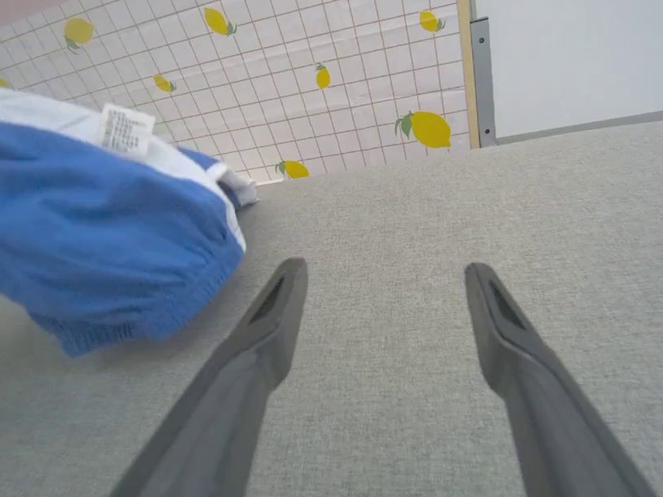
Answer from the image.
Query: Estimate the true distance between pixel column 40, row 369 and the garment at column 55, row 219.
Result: 126 millimeters
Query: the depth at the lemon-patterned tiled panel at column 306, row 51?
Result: 797 millimeters
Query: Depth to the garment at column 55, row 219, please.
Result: 203 millimeters
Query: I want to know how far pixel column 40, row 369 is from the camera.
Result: 272 millimeters
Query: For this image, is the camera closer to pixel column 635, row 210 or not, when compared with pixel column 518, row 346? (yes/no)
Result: No
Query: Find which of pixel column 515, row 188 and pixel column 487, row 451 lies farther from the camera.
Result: Pixel column 515, row 188
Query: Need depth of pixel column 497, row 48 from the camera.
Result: 854 millimeters
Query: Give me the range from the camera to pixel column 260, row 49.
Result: 814 millimeters
